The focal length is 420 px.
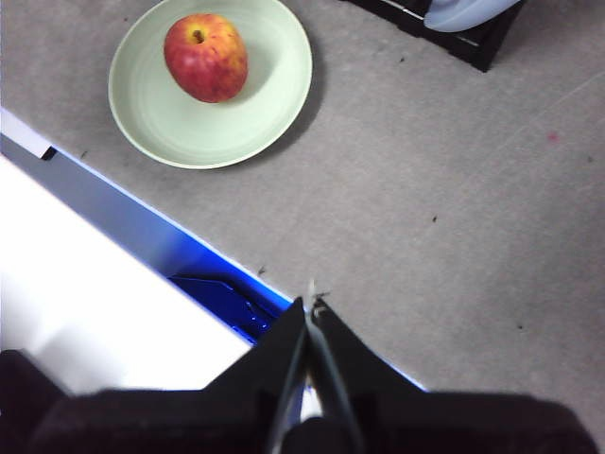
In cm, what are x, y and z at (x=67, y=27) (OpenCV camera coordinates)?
(-26.3, -21.5, 46.4)

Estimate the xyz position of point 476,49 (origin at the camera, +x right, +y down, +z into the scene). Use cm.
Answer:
(15.4, -16.2, 39.5)

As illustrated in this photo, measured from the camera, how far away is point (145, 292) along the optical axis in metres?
0.384

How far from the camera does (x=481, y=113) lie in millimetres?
403

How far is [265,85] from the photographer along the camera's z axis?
426 mm

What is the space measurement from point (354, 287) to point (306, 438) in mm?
311

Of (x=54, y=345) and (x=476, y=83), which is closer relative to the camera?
(x=54, y=345)

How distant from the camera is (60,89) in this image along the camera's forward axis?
44.6 centimetres

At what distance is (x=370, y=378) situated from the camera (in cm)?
8.3

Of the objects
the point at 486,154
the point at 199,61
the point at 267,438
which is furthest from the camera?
the point at 486,154

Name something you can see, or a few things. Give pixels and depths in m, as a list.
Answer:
- green plate [274, 85]: 0.425 m

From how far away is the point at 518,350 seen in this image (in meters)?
0.352

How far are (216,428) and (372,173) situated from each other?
0.360 meters

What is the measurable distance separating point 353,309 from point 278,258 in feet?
0.264

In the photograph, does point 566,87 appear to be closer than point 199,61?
No

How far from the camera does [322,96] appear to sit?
42.2cm

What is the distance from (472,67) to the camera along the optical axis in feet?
1.361

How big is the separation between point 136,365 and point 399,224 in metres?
0.261
